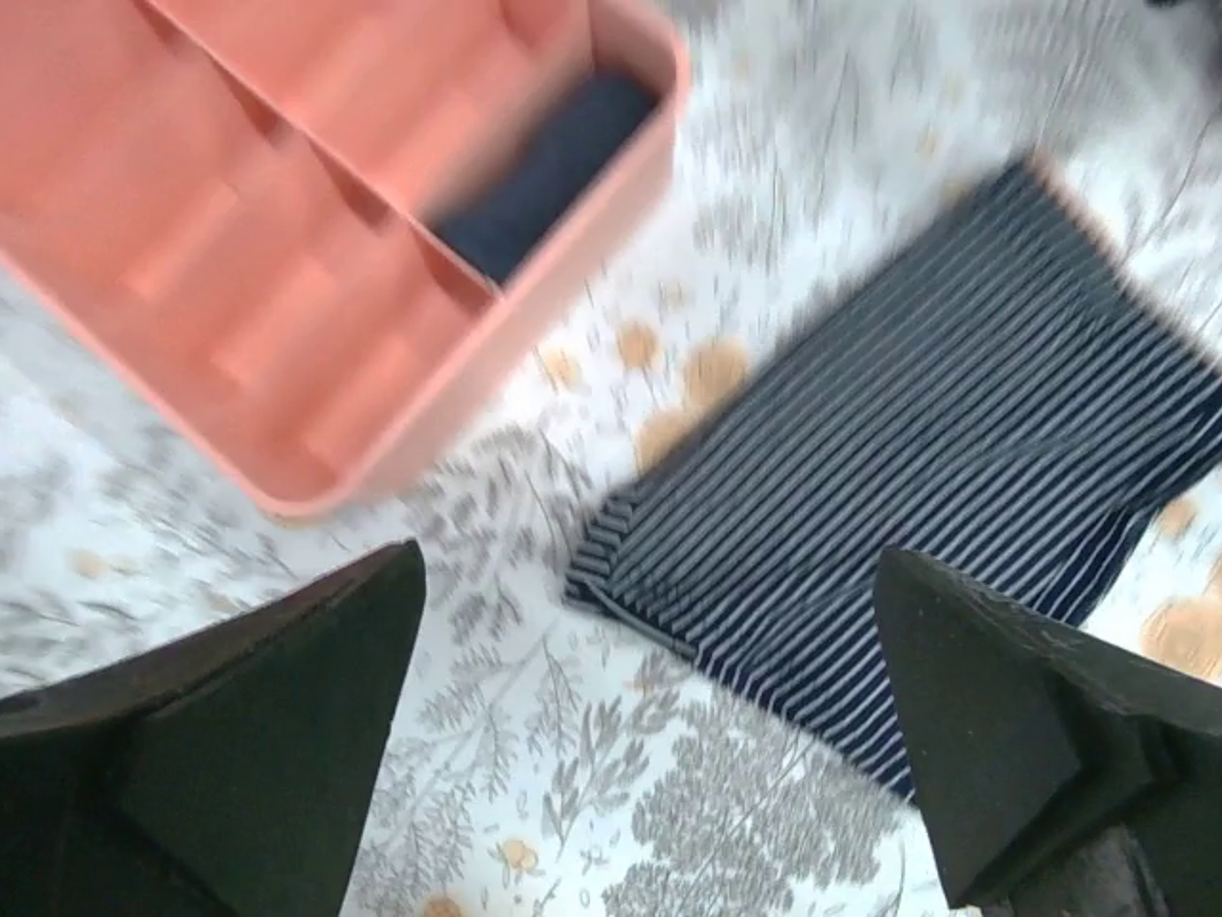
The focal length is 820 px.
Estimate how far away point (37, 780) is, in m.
0.06
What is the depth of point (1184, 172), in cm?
37.6
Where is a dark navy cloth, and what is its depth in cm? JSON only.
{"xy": [541, 176], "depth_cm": 33.7}
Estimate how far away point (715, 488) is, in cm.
37.1
